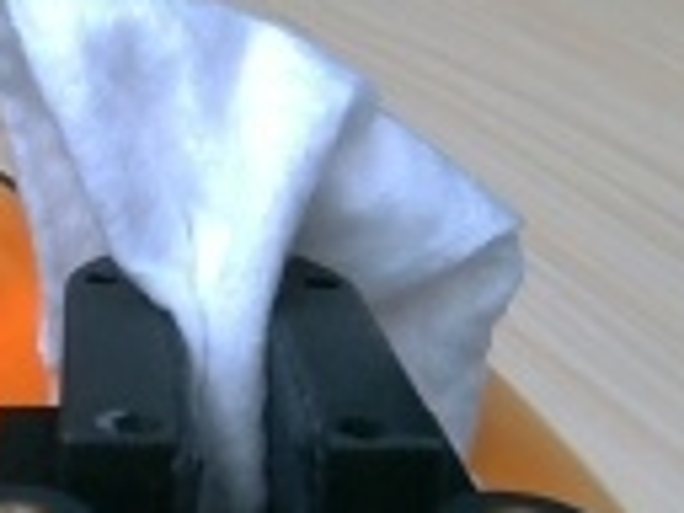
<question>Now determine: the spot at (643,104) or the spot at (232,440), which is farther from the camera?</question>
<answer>I'd go with the spot at (643,104).</answer>
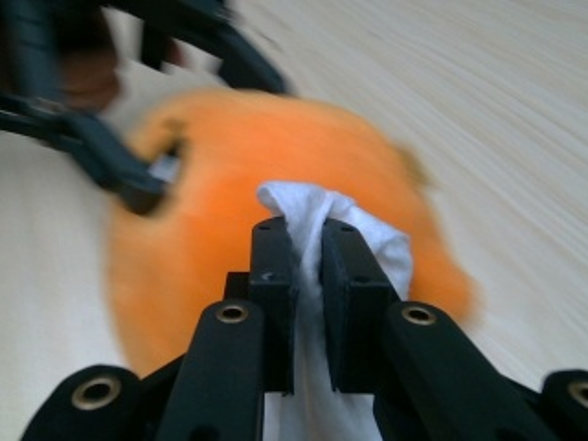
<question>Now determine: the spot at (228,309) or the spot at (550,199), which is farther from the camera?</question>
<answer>I'd go with the spot at (550,199).</answer>
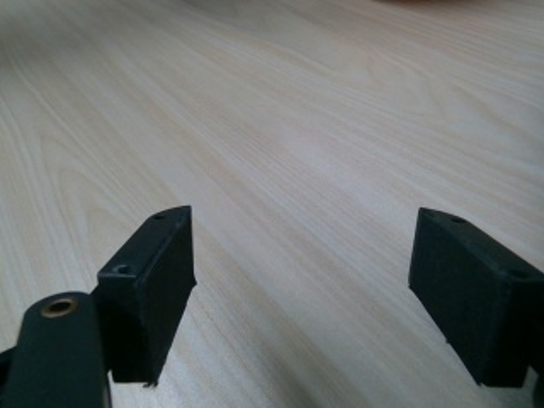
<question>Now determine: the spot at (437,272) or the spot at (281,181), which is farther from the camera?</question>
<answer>I'd go with the spot at (281,181).</answer>
